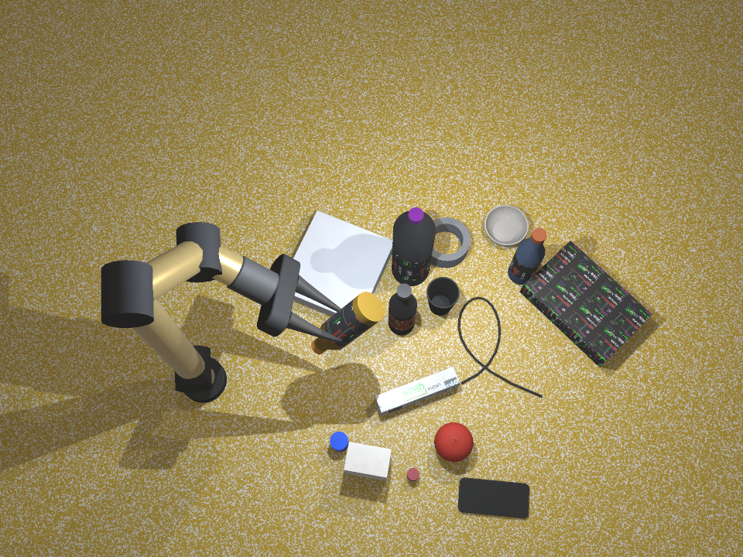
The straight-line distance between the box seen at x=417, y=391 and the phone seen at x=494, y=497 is 27 centimeters.
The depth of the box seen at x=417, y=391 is 171 centimeters.
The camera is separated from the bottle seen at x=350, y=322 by 143 centimeters.
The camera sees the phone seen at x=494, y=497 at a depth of 167 centimeters.
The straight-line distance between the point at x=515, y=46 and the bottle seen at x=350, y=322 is 100 centimeters.
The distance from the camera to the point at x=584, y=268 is 179 centimeters.
